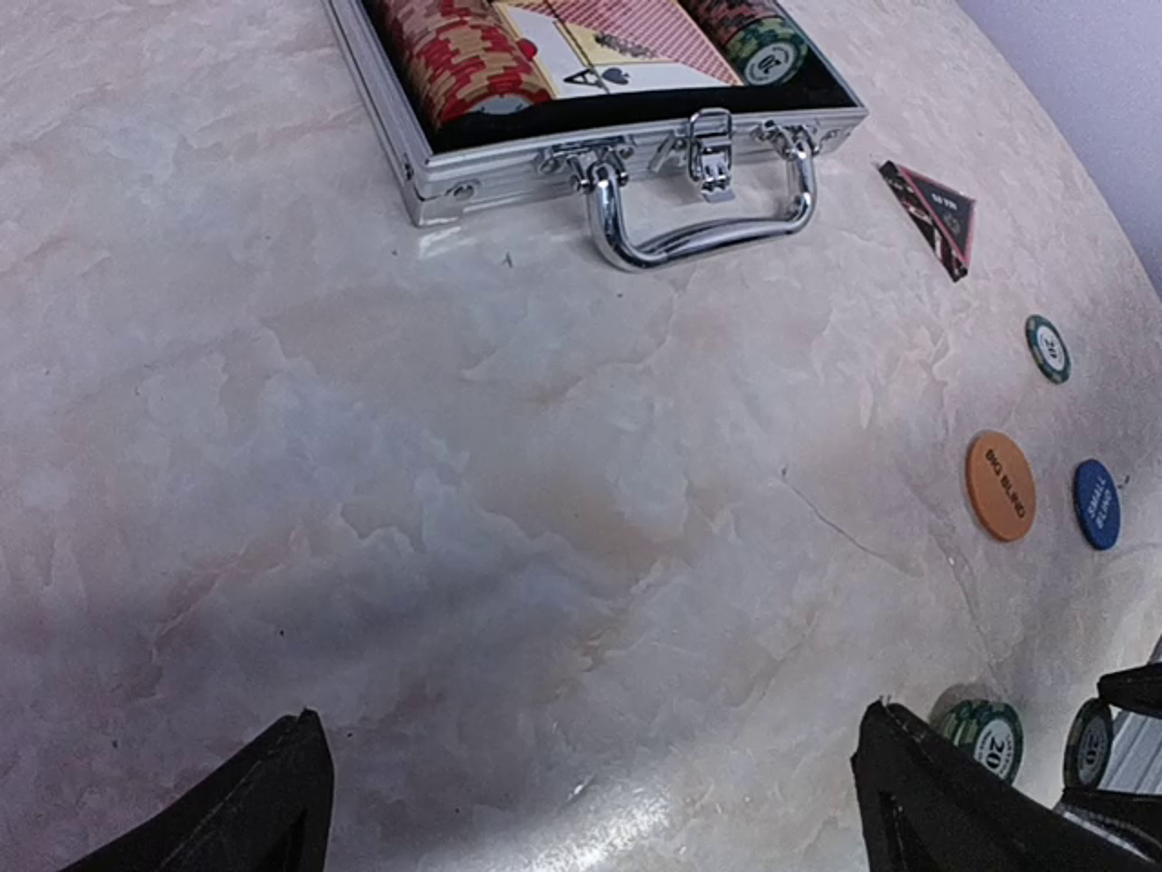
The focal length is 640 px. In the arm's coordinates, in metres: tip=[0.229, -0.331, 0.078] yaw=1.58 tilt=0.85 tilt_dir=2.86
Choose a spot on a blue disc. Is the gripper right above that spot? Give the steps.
Blue disc: at (1095, 491)
Where the gripper would land: (505, 717)
Error right in the image ≈ 0.303 m
Error up in the image ≈ 0.073 m
Image right, in the arm's axes = (cos(yaw), sin(yaw)) = (cos(1.58), sin(1.58)) = (-0.009, 1.000)
Image up, in the arm's axes = (-sin(yaw), cos(yaw)) = (-1.000, -0.009)
Move = error right * image right + error up * image up = 0.303 * (-0.009, 1.000) + 0.073 * (-1.000, -0.009) = (-0.076, 0.302) m
New position = tip + move = (0.229, -0.331) + (-0.076, 0.302) = (0.153, -0.029) m
Distance to move = sqrt((-0.076)^2 + 0.302^2) = 0.311 m
Lined up (within 0.02 m)? 0.311 >= 0.02, so no
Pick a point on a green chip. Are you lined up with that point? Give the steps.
Green chip: at (1043, 336)
Where the gripper would land: (505, 717)
Error right in the image ≈ 0.286 m
Error up in the image ≈ 0.160 m
Image right, in the arm's axes = (cos(yaw), sin(yaw)) = (cos(1.58), sin(1.58)) = (-0.009, 1.000)
Image up, in the arm's axes = (-sin(yaw), cos(yaw)) = (-1.000, -0.009)
Move = error right * image right + error up * image up = 0.286 * (-0.009, 1.000) + 0.160 * (-1.000, -0.009) = (-0.163, 0.285) m
New position = tip + move = (0.229, -0.331) + (-0.163, 0.285) = (0.066, -0.046) m
Distance to move = sqrt((-0.163)^2 + 0.285^2) = 0.328 m
Lined up (within 0.02 m)? 0.328 >= 0.02, so no
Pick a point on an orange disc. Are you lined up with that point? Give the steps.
Orange disc: at (1003, 491)
Where the gripper would land: (505, 717)
Error right in the image ≈ 0.210 m
Error up in the image ≈ 0.071 m
Image right, in the arm's axes = (cos(yaw), sin(yaw)) = (cos(1.58), sin(1.58)) = (-0.009, 1.000)
Image up, in the arm's axes = (-sin(yaw), cos(yaw)) = (-1.000, -0.009)
Move = error right * image right + error up * image up = 0.210 * (-0.009, 1.000) + 0.071 * (-1.000, -0.009) = (-0.073, 0.209) m
New position = tip + move = (0.229, -0.331) + (-0.073, 0.209) = (0.156, -0.122) m
Distance to move = sqrt((-0.073)^2 + 0.209^2) = 0.221 m
Lined up (within 0.02 m)? 0.221 >= 0.02, so no
